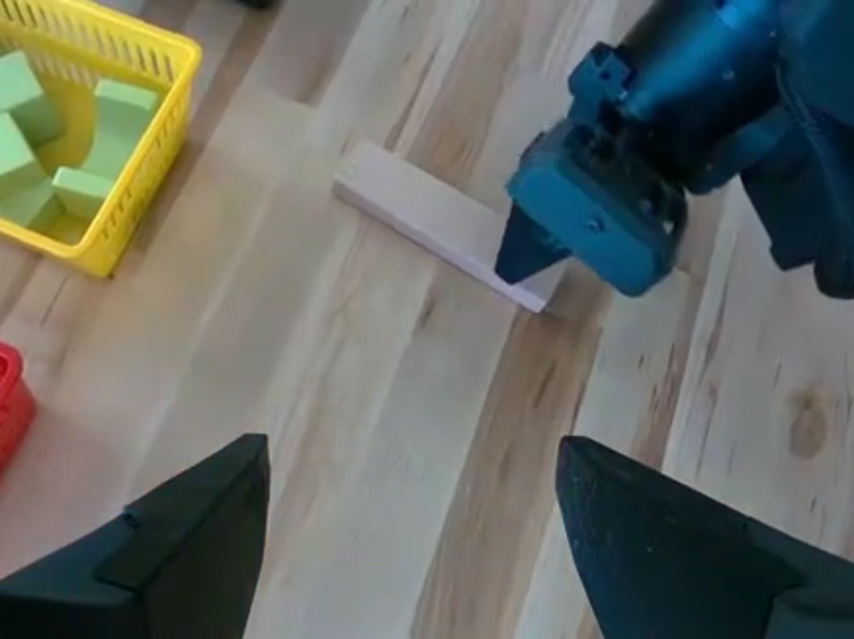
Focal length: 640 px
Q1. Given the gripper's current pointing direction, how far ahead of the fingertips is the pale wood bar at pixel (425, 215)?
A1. Counting only the direction the gripper points, the pale wood bar at pixel (425, 215) is ahead of the jaw tips by 0.221 meters.

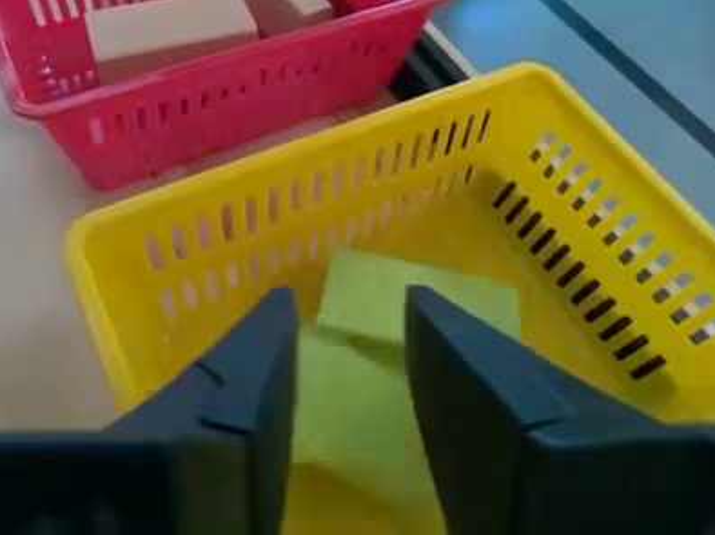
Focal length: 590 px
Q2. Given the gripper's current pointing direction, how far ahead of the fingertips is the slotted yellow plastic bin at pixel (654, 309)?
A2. Counting only the direction the gripper points, the slotted yellow plastic bin at pixel (654, 309) is ahead of the jaw tips by 0.054 meters.

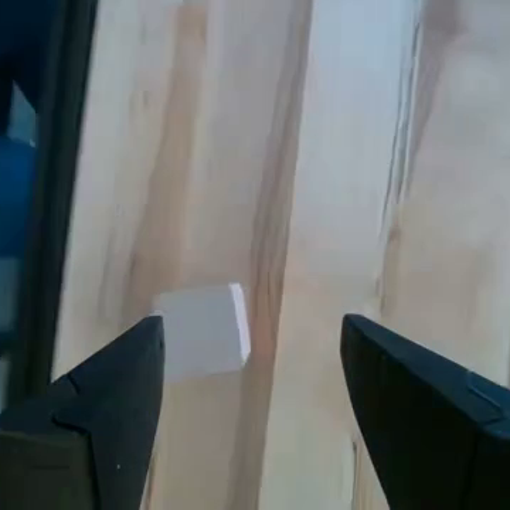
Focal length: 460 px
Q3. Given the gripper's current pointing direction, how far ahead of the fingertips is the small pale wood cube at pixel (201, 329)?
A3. Counting only the direction the gripper points, the small pale wood cube at pixel (201, 329) is ahead of the jaw tips by 0.049 meters.

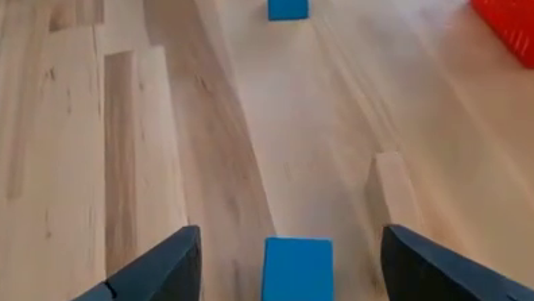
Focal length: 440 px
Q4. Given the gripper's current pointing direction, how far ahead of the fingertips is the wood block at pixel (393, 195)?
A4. Counting only the direction the gripper points, the wood block at pixel (393, 195) is ahead of the jaw tips by 0.090 meters.

